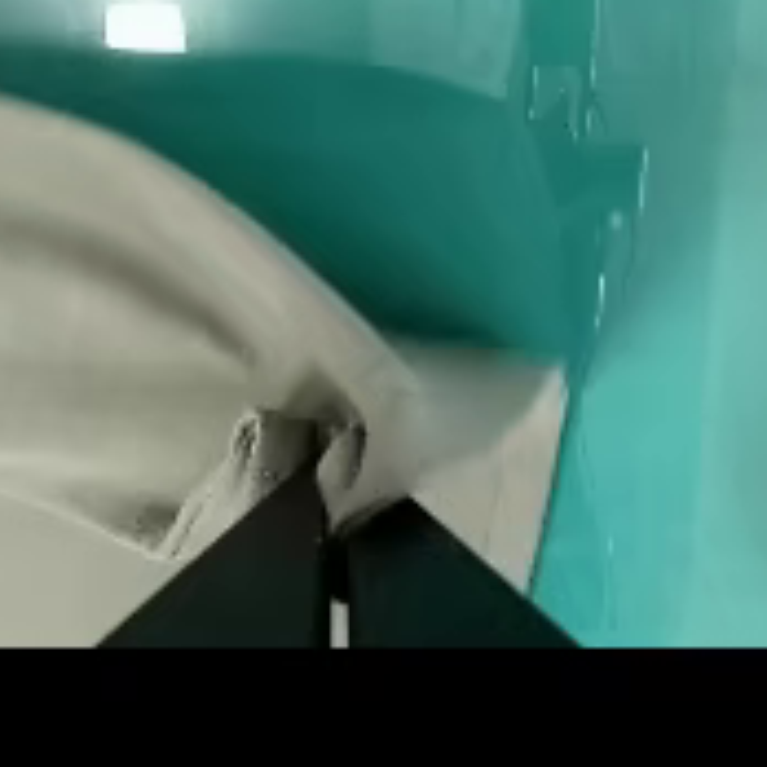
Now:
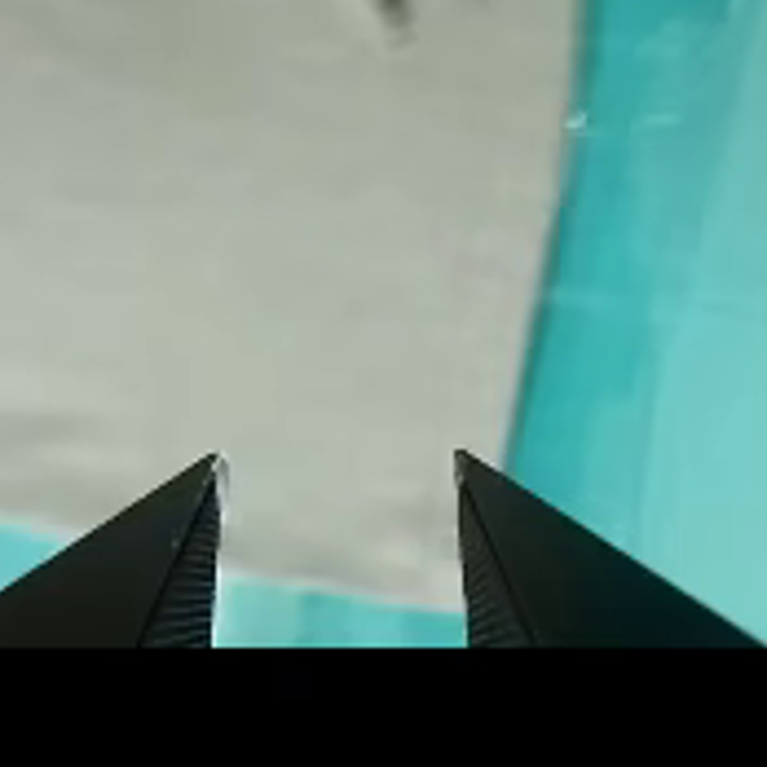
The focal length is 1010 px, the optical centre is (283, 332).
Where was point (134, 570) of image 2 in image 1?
on the gripper
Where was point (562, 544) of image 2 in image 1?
on the gripper
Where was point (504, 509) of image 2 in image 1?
on the gripper
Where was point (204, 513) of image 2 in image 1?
on the gripper
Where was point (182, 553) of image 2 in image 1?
on the gripper
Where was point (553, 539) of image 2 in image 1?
on the gripper
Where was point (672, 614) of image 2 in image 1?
on the gripper
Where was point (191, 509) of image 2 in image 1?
on the gripper
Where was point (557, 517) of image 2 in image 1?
on the gripper
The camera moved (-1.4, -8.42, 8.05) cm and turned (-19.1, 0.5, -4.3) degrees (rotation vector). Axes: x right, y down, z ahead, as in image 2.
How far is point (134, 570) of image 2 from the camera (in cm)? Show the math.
In image 1: it moves with the camera, so can't triangulate
Depth by eye ≈ 12.1 cm
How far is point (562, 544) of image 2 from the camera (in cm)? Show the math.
In image 1: it moves with the camera, so can't triangulate
Depth by eye ≈ 13.0 cm
